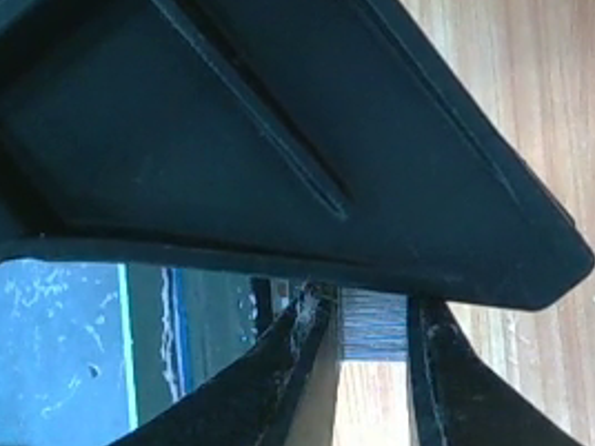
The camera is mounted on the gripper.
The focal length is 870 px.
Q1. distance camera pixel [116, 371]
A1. It's about 48.6 centimeters away.

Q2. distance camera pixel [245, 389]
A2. It's about 9.9 centimeters away.

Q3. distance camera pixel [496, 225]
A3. It's about 12.5 centimeters away.

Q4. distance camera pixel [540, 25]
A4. It's about 24.1 centimeters away.

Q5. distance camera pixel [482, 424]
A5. It's about 8.5 centimeters away.

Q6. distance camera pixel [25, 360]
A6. It's about 60.3 centimeters away.

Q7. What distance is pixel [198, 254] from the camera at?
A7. It's about 12.5 centimeters away.

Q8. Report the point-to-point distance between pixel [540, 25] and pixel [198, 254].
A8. Roughly 15.6 centimeters in a straight line.

